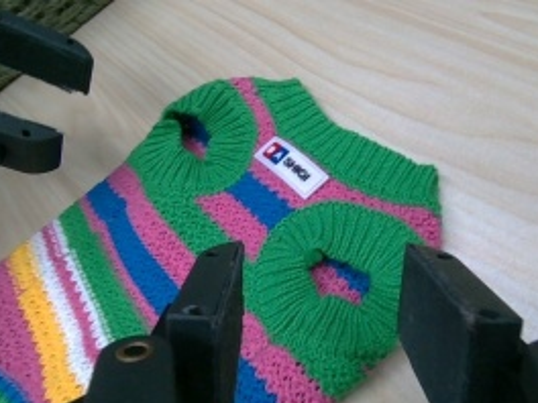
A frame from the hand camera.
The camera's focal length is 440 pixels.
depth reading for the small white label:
18.6 cm
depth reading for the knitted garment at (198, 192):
19.8 cm
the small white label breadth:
1.4 cm
